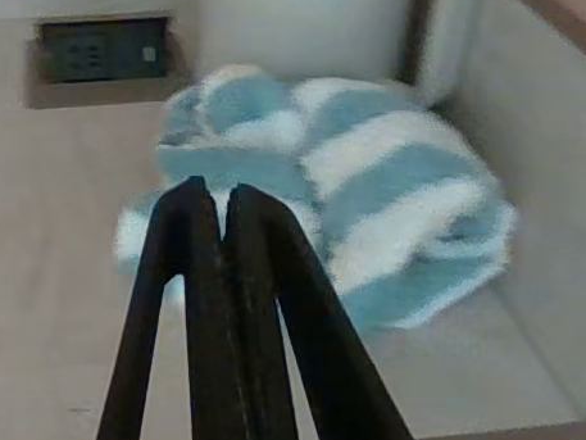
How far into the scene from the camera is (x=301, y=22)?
52.5 cm

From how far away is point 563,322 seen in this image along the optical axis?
45.6cm

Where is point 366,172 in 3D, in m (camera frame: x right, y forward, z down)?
(0.035, 0.429, -0.024)

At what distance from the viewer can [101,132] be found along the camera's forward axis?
63.3 cm

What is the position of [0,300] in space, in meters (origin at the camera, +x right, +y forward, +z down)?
(-0.176, 0.476, 0.049)

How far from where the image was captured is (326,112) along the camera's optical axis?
46.8 cm

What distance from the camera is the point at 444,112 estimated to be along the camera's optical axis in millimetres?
551

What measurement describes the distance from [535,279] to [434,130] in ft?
0.34

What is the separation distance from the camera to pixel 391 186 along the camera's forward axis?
1.359 ft

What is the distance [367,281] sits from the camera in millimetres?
408

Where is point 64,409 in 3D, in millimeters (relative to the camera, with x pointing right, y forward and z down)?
(-119, 415, 99)

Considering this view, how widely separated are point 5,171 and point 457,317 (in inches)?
12.92

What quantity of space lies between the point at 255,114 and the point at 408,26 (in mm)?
135

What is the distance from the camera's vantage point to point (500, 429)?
436mm

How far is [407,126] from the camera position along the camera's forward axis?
439mm

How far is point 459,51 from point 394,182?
0.14 meters

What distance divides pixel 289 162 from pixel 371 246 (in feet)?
0.27

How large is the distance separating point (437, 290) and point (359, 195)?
0.09m
